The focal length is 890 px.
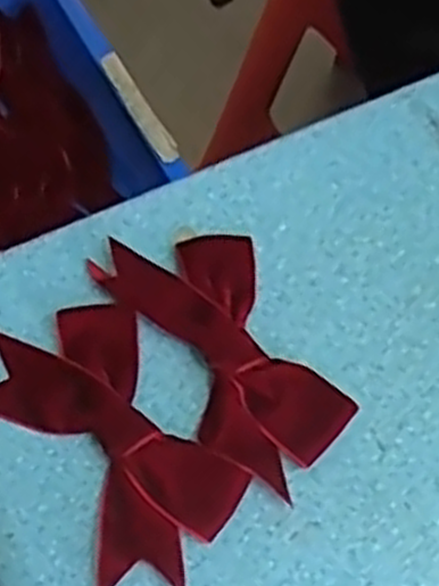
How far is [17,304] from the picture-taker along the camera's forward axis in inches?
17.17

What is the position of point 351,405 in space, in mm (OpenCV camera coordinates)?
(61, 52, 418)

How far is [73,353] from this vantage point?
0.42 m

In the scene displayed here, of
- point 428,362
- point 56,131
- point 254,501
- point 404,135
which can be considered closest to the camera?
point 254,501

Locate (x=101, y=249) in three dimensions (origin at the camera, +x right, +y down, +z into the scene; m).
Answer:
(-0.059, -0.021, 0.448)

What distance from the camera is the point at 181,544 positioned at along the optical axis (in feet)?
1.27

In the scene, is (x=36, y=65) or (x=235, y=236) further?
(x=36, y=65)

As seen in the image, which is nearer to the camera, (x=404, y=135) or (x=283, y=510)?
(x=283, y=510)

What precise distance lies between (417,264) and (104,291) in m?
0.16

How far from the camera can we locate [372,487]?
41.5 centimetres

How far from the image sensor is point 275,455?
0.41 metres

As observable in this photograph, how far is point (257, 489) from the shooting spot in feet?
1.33

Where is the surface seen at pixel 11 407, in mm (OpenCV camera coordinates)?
(-98, 53, 413)

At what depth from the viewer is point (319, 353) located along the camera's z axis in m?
0.44

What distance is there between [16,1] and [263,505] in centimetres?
51.9

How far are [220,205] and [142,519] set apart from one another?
6.64 inches

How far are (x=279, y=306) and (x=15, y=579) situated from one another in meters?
0.18

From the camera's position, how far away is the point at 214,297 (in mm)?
435

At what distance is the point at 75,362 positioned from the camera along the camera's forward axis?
419 millimetres

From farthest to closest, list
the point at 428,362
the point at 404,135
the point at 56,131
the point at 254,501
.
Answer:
the point at 56,131
the point at 404,135
the point at 428,362
the point at 254,501

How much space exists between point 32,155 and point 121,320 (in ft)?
1.06

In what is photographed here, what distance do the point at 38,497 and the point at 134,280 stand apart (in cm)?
11.6

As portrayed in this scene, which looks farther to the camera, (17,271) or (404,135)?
(404,135)
